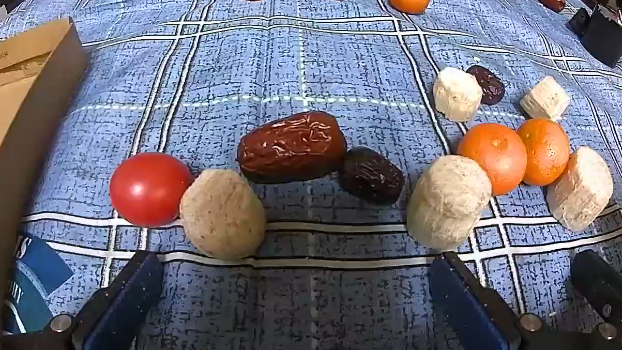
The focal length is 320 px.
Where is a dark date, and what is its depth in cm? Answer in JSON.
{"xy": [372, 175], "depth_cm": 11.9}
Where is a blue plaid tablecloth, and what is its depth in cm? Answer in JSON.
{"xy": [299, 61], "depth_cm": 17.8}
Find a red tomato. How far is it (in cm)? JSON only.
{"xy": [150, 189], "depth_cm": 10.3}
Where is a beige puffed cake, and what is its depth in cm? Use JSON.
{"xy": [224, 214], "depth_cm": 10.1}
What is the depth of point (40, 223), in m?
0.114
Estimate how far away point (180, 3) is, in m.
0.228
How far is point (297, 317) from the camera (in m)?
0.100
